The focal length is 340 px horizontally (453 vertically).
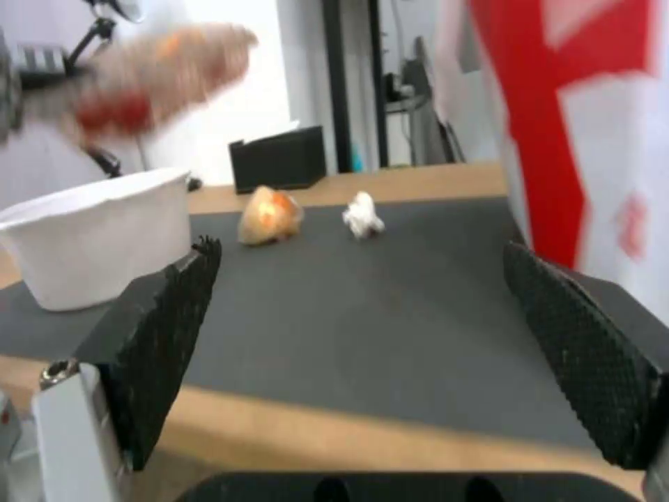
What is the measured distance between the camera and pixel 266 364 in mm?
269

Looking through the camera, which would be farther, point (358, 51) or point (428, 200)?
point (358, 51)

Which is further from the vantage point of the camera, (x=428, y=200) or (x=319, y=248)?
(x=428, y=200)

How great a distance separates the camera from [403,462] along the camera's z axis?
178mm

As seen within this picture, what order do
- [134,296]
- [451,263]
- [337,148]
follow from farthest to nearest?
[337,148] > [451,263] > [134,296]

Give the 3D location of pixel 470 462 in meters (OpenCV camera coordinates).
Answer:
(0.068, 0.081, 0.171)

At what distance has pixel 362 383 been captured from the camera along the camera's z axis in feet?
0.764

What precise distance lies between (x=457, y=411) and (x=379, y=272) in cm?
17.9

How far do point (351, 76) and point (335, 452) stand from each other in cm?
113.1

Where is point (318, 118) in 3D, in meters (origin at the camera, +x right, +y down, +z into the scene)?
(-0.055, -0.302, 1.054)

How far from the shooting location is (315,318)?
0.315 meters

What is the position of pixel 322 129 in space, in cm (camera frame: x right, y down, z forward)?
(-3.4, -22.7, 86.1)

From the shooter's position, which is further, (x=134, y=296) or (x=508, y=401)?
(x=508, y=401)

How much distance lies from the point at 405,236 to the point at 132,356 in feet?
1.281

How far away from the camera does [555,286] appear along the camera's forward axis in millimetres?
96

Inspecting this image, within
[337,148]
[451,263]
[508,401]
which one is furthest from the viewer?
[337,148]

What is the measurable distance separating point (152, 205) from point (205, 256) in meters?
0.354

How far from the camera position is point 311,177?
0.804 metres

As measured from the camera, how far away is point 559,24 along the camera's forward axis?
166 mm

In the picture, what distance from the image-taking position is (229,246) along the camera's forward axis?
51.2 centimetres

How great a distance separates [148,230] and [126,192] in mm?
178

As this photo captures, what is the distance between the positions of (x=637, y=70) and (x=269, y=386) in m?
0.243

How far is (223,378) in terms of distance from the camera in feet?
0.862
